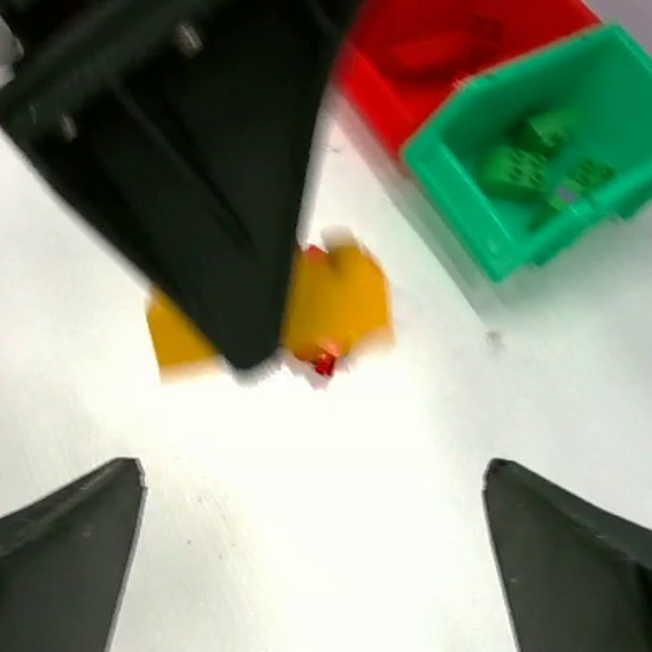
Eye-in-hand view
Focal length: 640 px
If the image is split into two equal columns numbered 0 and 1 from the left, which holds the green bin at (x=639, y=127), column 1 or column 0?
Column 1
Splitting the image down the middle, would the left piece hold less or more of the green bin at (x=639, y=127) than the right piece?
Less
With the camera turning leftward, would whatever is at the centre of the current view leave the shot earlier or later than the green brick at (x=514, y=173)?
Later
